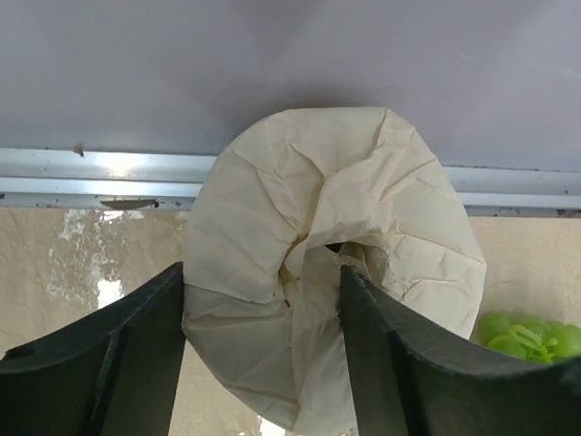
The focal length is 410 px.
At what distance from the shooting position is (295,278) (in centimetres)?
13.2

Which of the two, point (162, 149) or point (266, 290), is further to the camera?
point (162, 149)

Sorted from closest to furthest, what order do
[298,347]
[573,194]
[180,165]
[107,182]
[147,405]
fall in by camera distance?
1. [147,405]
2. [298,347]
3. [107,182]
4. [180,165]
5. [573,194]

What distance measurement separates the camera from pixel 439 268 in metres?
0.14

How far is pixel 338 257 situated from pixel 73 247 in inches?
6.58

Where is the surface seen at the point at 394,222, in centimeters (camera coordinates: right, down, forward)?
(3.5, 0.2, 13.7)

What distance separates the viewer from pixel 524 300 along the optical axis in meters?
0.27

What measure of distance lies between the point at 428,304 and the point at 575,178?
0.798ft

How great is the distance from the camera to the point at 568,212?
0.937 feet

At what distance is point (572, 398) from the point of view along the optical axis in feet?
0.12

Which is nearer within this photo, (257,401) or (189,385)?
(257,401)

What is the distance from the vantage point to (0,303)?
0.746 ft

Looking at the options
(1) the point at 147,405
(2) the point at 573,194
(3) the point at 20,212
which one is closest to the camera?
(1) the point at 147,405

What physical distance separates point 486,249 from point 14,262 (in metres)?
0.29

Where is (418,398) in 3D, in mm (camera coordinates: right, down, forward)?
(21, 29, 66)

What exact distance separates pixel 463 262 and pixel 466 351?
0.226 feet

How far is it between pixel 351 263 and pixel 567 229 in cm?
21.6

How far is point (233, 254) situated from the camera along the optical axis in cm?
12.9

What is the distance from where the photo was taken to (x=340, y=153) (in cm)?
13.9

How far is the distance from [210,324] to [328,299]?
39 mm

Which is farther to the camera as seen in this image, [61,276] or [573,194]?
[573,194]

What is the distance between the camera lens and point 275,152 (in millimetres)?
135

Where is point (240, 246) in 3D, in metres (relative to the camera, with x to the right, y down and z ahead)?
(-0.016, 0.009, 0.129)
